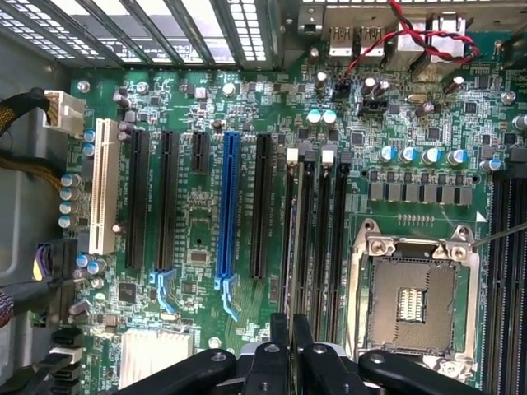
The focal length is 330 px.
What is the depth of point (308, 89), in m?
0.21
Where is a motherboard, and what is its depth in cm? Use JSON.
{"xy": [240, 197], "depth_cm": 21.0}
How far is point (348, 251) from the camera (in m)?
0.20
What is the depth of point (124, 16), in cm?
15.6
